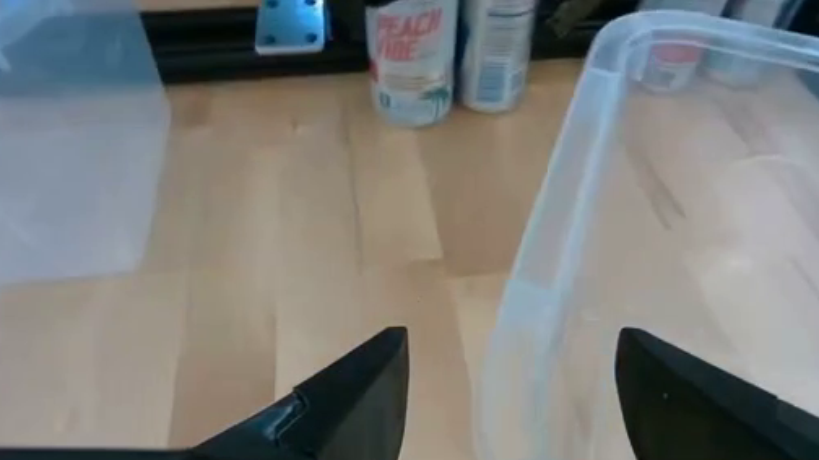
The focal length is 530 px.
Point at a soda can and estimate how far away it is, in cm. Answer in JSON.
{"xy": [413, 26], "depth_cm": 31.2}
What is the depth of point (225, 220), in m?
0.313
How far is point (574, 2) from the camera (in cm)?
40.2
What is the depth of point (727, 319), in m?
0.291
